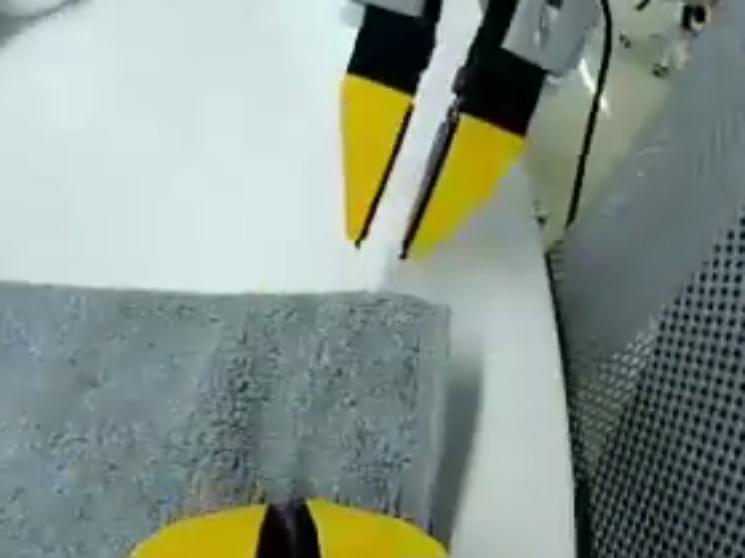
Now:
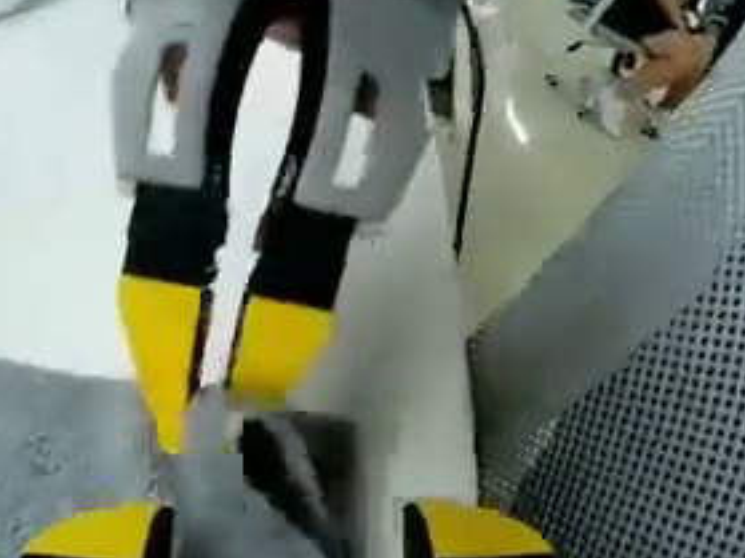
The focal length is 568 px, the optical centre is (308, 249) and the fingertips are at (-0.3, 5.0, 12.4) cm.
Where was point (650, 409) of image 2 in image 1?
[738, 303]
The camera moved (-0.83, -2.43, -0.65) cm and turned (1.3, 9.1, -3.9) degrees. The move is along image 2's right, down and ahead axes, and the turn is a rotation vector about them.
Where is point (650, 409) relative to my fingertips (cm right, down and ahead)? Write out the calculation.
In image 1: (738, 303)
Lens distortion: too large to triangulate
Estimated depth ~ 14.5 cm
Right of the camera ~ 10.4 cm
Down from the camera ~ 4.9 cm
Offset = (right, down, depth) - fingertips = (10.4, 4.9, 14.5) - (-0.3, 5.0, 12.4) = (10.7, -0.1, 2.1) cm
Between the fingers? no
